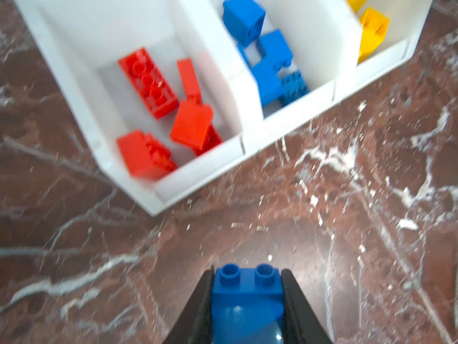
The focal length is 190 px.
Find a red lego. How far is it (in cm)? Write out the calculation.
Pixel: (159, 97)
Opposite edges: (137, 91), (162, 74)
Size in the image = sqrt((162 - 137)^2 + (91 - 74)^2) = 30 px
Actual size: about 3.1 cm
Depth = focal length * actual size / size in the image = 190 * 3.1 / 30 = 19.6 cm
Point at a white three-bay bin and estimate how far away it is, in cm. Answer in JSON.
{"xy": [86, 33], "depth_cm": 18.3}
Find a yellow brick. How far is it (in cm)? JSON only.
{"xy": [374, 22], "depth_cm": 23.6}
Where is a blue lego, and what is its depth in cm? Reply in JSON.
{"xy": [246, 290], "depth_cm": 8.5}
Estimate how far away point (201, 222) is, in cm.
21.7
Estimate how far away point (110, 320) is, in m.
0.192
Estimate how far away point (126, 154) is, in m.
0.152
